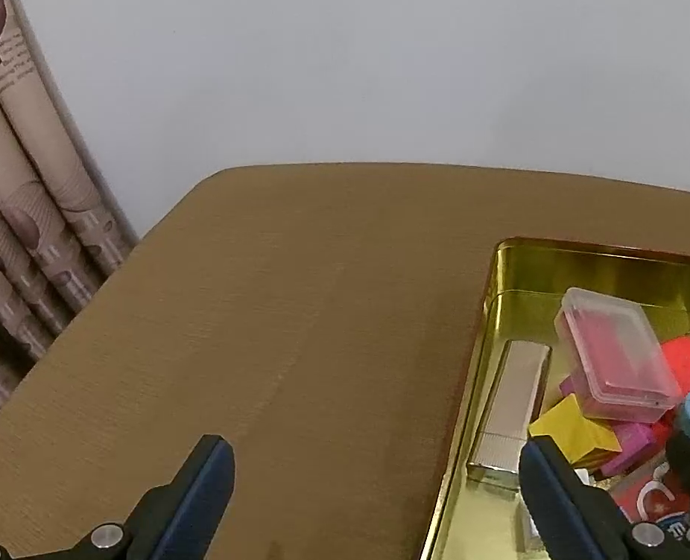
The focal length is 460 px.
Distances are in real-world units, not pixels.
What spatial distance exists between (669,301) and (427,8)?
31.0 cm

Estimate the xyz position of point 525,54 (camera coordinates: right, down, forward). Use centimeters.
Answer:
(15.3, -20.0, 34.7)

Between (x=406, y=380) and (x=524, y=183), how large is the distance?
0.740 feet

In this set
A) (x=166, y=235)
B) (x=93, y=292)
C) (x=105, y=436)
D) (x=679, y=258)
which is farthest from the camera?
(x=93, y=292)

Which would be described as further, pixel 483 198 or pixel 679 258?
pixel 483 198

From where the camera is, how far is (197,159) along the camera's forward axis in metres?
0.605

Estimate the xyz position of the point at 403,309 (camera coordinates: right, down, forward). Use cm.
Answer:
(3.9, 1.9, 30.5)

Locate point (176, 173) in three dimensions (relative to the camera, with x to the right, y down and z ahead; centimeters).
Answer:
(-25.1, -16.1, 64.4)

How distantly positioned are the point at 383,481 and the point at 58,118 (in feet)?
2.484

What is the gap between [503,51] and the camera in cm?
35.4

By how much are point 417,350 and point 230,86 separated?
0.395 metres

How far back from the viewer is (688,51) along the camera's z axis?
0.268 meters

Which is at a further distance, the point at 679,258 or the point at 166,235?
the point at 166,235

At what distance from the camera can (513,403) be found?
0.222 meters

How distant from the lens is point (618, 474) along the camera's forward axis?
0.165 metres

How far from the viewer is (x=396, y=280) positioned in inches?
12.91

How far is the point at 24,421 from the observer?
0.314 m

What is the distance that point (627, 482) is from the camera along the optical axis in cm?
15.1

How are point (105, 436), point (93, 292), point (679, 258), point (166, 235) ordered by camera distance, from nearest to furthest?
point (679, 258)
point (105, 436)
point (166, 235)
point (93, 292)

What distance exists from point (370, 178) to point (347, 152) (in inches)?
2.79

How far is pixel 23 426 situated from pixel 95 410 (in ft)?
0.296

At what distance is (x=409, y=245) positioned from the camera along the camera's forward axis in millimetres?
354

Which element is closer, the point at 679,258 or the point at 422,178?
the point at 679,258
